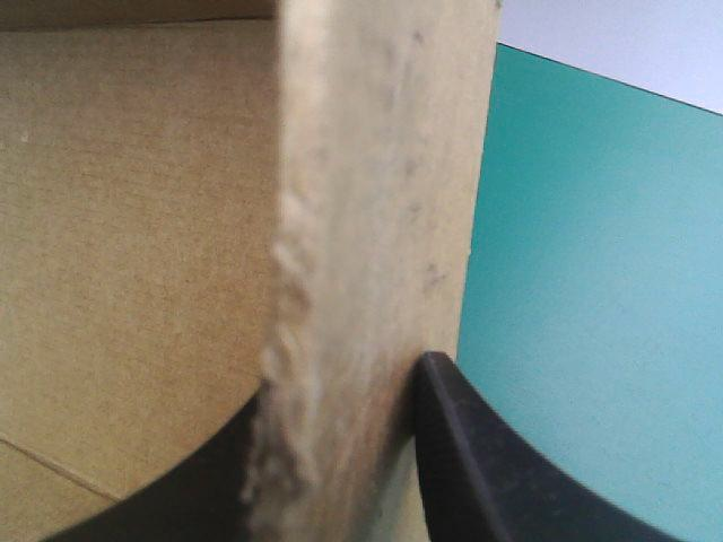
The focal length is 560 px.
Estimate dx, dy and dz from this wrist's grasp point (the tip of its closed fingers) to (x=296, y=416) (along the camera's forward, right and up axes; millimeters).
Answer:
(-48, -10, 9)

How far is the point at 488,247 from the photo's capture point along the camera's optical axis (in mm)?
449

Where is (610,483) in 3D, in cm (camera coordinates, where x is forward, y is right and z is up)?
(35.2, 15.6, -15.0)

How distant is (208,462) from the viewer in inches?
3.02

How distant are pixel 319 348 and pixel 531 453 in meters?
0.036

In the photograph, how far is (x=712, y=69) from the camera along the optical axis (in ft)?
1.517

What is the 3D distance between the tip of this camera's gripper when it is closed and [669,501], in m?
0.310

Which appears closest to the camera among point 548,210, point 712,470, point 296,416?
point 296,416

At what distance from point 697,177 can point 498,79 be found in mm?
191

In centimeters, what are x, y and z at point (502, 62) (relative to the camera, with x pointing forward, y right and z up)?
(53.2, 13.4, 17.3)

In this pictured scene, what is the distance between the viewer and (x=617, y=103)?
1.561 feet

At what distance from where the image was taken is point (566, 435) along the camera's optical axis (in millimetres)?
371

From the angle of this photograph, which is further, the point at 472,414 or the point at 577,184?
the point at 577,184

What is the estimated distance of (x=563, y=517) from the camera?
2.54 inches

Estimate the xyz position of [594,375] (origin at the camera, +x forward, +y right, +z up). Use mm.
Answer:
(383, 160, -89)

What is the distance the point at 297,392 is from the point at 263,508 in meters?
0.014

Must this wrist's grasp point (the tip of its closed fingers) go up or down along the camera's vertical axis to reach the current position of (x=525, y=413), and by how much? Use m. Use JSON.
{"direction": "down", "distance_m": 0.084}

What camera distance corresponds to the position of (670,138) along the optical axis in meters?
0.447

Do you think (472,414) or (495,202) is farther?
(495,202)

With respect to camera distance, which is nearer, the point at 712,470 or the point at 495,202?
the point at 712,470

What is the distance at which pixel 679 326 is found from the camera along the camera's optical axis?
0.382 meters

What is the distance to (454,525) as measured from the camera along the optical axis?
0.082m

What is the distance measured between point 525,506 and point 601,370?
1.156 feet

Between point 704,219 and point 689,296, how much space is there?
0.204 ft

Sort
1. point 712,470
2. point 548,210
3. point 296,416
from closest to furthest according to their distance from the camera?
point 296,416 < point 712,470 < point 548,210

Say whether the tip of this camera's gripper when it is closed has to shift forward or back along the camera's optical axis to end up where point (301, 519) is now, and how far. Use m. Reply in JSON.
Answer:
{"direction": "back", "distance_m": 0.045}

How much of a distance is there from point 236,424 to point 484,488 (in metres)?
0.039
